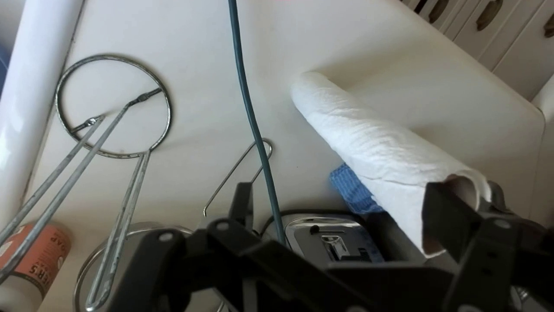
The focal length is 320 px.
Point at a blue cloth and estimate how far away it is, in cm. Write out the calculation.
Location: (356, 195)
Edges: (337, 168), (368, 212)
Apparent size = sqrt((368 - 337)^2 + (212 - 168)^2) = 54 px
True size ≈ 8.3 cm
Distance from the camera = focal length * true size / apparent size = 320 * 8.3 / 54 = 49.2 cm
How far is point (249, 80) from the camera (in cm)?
39.2
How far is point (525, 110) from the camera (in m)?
0.505
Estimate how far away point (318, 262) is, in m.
0.416
